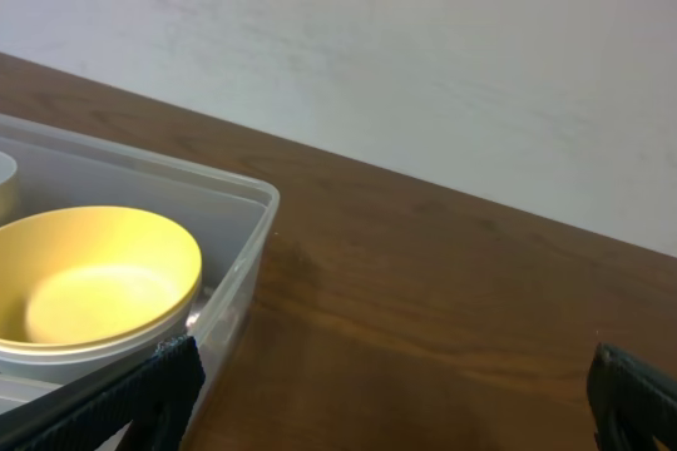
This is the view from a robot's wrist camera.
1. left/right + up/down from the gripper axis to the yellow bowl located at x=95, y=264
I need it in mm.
left 200 millimeters, down 68 millimeters
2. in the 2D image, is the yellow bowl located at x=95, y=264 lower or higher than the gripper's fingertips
higher
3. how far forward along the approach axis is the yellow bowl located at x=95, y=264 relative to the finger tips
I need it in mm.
164 millimeters
